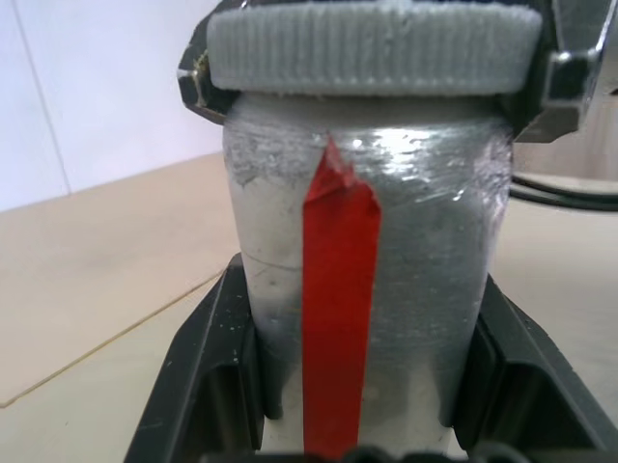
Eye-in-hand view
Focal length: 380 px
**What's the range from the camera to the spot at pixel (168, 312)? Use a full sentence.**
The distance from the camera to the spot at pixel (168, 312) comes out to 11.0 inches.

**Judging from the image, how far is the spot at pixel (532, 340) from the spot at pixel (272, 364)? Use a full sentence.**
Going straight from the spot at pixel (532, 340) to the spot at pixel (272, 364) covers 1.7 inches.

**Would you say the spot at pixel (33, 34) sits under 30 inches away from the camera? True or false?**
True.

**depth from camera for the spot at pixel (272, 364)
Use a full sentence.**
The spot at pixel (272, 364) has a depth from the camera of 2.6 inches.

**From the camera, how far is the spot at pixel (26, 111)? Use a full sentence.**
Measured from the camera, the spot at pixel (26, 111) is 20.6 inches away.

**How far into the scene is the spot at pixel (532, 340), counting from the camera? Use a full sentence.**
The z-distance from the camera to the spot at pixel (532, 340) is 2.4 inches.

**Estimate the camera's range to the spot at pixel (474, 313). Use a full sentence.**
Relative to the camera, the spot at pixel (474, 313) sits at a depth of 2.4 inches.

